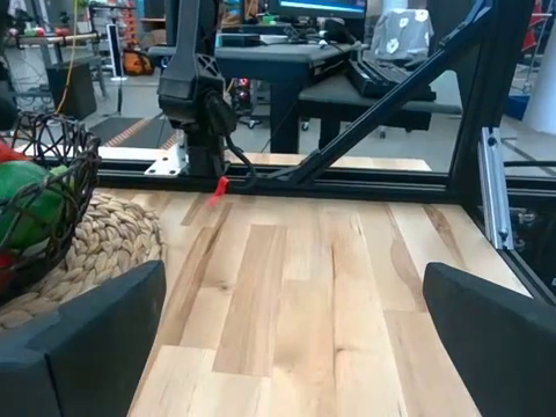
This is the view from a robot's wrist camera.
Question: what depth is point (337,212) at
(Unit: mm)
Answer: Around 486mm.

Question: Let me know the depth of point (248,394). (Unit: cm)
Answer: That's 25.8cm.

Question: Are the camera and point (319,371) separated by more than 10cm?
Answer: yes

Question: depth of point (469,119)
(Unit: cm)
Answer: Estimated at 45.1cm.

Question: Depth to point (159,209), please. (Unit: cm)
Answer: 47.9cm.

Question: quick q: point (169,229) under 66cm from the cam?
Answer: yes

